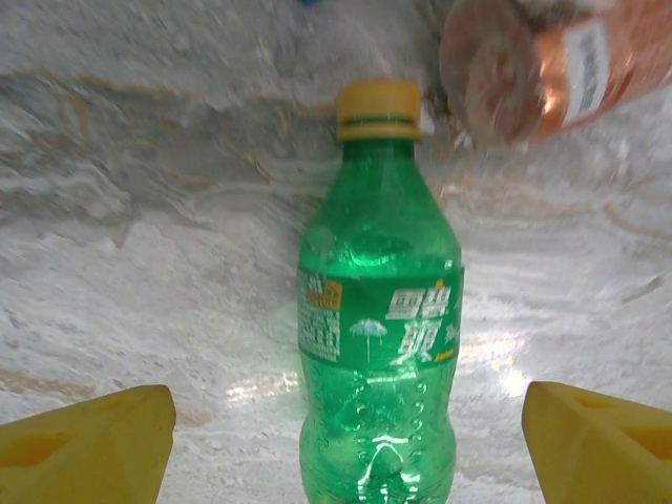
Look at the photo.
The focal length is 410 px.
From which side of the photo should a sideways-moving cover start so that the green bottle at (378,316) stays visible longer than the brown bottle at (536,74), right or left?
Right
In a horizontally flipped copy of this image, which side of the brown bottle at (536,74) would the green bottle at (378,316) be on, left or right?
Right
